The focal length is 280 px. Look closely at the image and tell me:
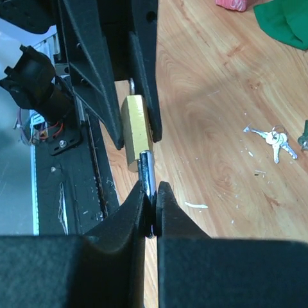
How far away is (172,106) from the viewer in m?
0.483

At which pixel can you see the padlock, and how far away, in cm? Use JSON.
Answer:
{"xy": [135, 128], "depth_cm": 16.6}

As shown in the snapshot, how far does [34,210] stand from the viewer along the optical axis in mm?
491

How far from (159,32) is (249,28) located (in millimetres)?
196

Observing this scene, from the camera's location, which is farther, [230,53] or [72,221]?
[230,53]

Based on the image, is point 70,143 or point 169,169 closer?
point 169,169

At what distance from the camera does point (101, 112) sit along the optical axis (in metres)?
0.203

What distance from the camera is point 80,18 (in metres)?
0.170

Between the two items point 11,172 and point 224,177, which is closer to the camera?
point 224,177

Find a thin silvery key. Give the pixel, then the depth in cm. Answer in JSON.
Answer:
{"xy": [148, 174], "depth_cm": 14.7}

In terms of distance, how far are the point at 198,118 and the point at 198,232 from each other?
0.382 meters

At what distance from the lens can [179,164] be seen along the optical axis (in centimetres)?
42.5

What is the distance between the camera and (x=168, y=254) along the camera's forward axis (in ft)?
0.107

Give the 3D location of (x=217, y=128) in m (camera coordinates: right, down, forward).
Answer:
(0.099, -0.039, 0.427)

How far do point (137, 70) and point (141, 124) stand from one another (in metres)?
0.043

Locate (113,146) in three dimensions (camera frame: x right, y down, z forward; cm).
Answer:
(-7.1, -1.3, 49.3)

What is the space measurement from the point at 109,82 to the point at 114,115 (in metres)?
0.021

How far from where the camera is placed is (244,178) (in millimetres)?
374

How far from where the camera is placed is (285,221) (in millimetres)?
329
